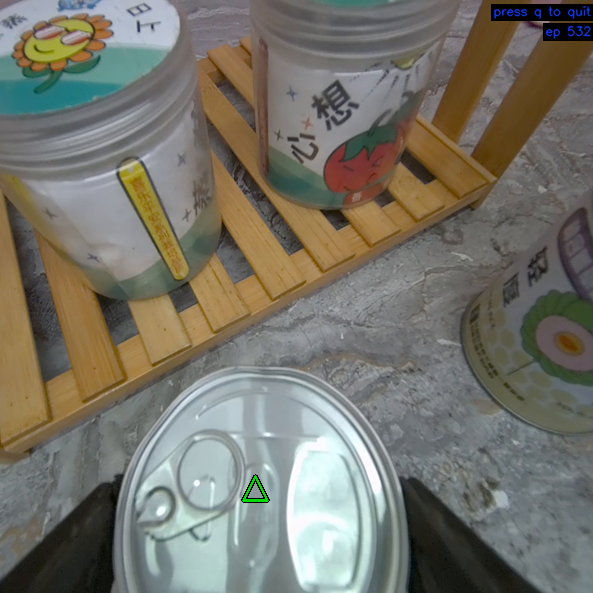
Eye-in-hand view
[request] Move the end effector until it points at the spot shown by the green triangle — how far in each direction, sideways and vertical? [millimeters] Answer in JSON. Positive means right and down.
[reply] {"right_mm": -1, "down_mm": -9}
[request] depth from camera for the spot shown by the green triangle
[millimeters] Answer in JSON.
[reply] {"estimate_mm": 86}
